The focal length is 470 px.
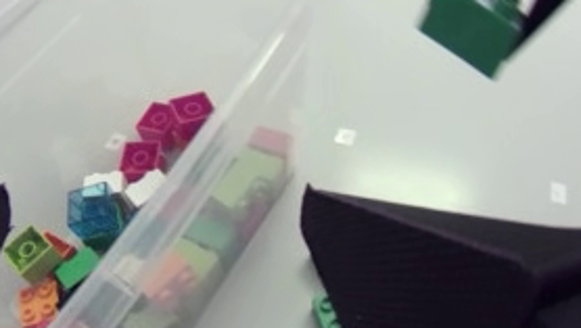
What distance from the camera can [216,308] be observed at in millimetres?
319

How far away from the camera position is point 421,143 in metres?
0.394

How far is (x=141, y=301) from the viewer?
20.7cm

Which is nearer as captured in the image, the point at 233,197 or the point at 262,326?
the point at 233,197

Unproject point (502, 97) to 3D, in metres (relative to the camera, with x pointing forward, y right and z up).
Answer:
(0.416, 0.204, 0.052)

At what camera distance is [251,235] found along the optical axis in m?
0.344

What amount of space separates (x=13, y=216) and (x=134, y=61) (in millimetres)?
160

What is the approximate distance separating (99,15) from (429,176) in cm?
28.7

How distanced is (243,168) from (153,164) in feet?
0.462

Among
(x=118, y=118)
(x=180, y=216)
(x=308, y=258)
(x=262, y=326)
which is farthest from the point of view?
(x=118, y=118)

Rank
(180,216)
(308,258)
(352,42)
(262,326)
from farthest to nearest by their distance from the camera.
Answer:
(352,42)
(308,258)
(262,326)
(180,216)

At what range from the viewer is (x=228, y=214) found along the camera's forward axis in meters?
0.272

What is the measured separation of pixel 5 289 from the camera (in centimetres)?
29.9

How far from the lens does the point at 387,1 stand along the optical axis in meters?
0.509

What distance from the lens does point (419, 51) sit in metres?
0.458

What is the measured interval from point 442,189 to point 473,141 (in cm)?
5.9

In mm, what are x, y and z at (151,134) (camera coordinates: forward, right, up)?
(387, -117, 24)

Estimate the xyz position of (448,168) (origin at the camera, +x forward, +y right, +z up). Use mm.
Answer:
(378, 131, -7)

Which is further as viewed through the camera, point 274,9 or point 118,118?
point 118,118

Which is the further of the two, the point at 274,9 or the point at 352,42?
the point at 352,42

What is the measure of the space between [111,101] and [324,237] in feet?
0.980

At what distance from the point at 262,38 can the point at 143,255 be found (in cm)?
20.2

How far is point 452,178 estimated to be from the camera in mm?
371
